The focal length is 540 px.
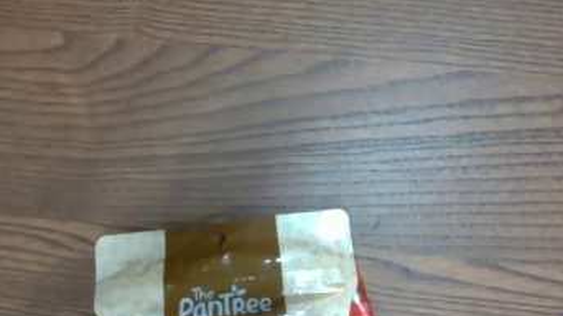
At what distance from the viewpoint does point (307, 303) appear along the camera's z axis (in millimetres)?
308

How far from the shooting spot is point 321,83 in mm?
345

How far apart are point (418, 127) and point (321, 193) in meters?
0.075

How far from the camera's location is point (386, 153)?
34.1cm

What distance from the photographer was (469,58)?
1.141ft

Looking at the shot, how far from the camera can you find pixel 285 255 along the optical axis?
0.315 meters

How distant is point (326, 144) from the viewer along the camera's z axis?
13.43 inches

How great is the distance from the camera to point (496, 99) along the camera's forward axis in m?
0.345

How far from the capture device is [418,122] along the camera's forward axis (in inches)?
13.51

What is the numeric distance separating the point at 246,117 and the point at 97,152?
3.84 inches

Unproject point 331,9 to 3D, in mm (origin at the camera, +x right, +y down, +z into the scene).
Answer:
(33, -97, 351)

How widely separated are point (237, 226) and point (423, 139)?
5.10 inches

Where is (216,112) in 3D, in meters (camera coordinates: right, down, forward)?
(-0.042, -0.029, 0.343)

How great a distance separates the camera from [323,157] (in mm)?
340

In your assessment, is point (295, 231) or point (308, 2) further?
point (308, 2)

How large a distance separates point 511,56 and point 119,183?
0.264m

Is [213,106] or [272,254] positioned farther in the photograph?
[213,106]

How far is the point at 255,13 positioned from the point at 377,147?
0.117 m

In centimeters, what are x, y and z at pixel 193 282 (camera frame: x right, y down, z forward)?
(-5.1, 7.2, 30.9)

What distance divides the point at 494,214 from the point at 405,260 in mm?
63
